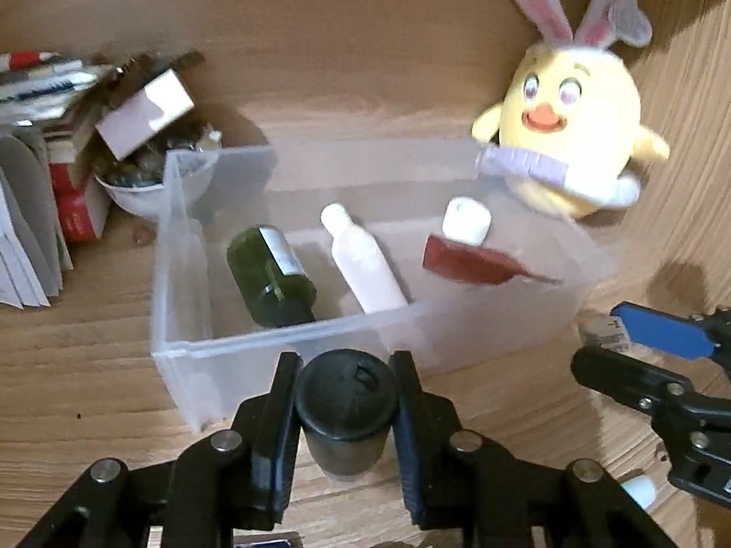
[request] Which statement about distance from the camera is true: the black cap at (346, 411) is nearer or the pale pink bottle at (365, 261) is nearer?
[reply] the black cap is nearer
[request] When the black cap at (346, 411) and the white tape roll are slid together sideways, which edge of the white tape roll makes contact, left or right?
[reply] left
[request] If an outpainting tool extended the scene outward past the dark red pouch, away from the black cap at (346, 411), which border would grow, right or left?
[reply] right
